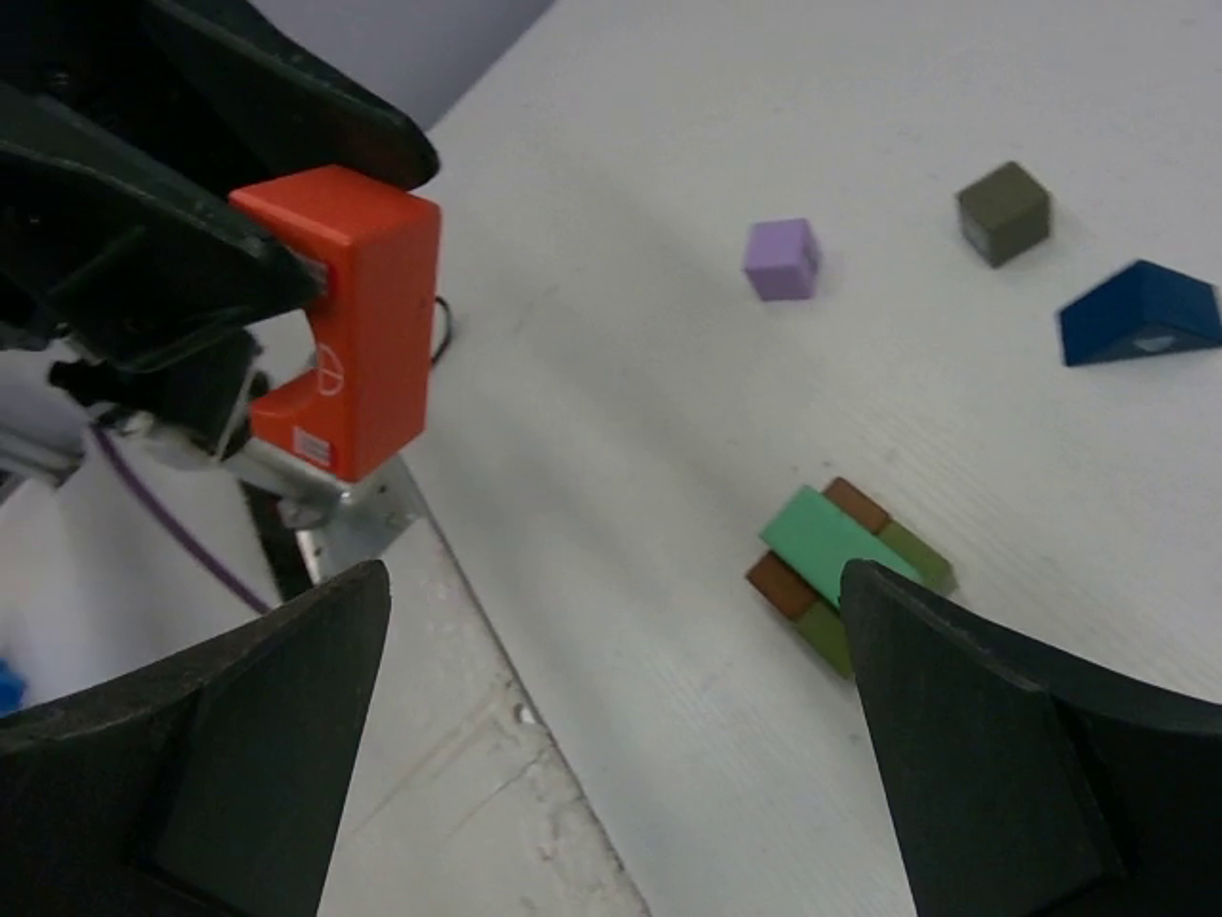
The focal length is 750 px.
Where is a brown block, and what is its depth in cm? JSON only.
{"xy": [850, 501], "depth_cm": 31.2}
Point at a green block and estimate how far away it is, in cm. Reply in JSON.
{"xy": [816, 539], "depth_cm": 29.8}
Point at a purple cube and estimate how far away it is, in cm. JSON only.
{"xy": [783, 253], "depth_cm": 37.9}
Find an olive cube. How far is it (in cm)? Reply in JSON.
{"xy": [1007, 205], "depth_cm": 33.3}
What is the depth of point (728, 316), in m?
0.42
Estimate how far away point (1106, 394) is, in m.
0.31
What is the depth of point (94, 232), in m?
0.16
